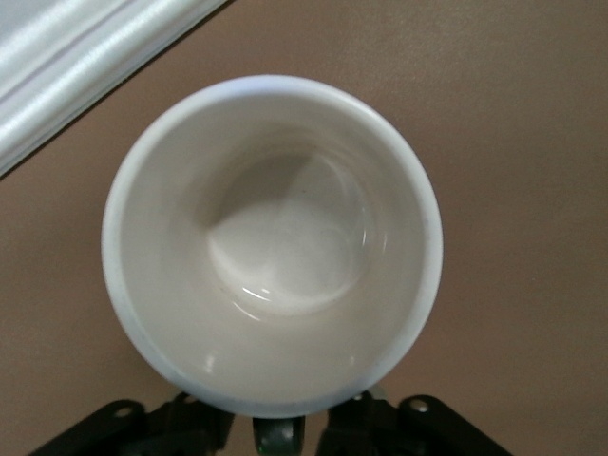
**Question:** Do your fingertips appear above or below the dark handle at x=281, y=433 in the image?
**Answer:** above

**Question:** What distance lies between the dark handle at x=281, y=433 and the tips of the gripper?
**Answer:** around 5.6cm

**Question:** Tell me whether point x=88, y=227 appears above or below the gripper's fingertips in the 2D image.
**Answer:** above

